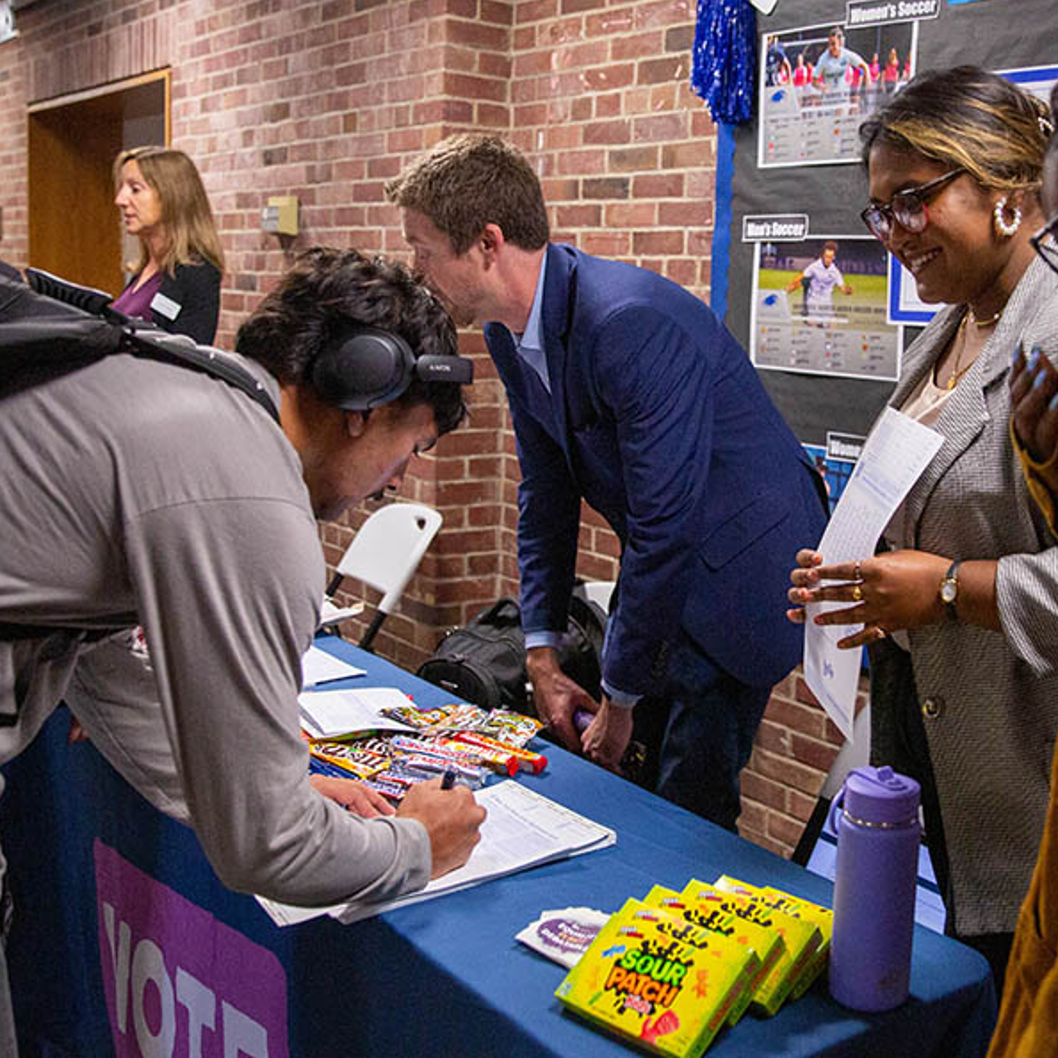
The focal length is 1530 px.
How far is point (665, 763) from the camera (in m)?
1.943
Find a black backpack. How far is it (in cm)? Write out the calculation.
Location: (506, 675)
Endpoints: (446, 633), (665, 724)
Span in pixels = √((665 - 446)² + (724 - 633)²) = 237 px
True span ≈ 34.9 cm
Depth = focal length × true span / span in pixels = 1530 × 34.9 / 237 = 225.3 cm
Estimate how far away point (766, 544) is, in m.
1.944
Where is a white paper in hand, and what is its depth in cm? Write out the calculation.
Location: (859, 544)
Endpoints: (821, 702), (896, 410)
Span in pixels = √((896 - 821)² + (702 - 410)²) = 301 px
True span ≈ 30.4 cm
Depth = focal length × true span / span in pixels = 1530 × 30.4 / 301 = 154.5 cm
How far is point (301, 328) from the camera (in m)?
1.293
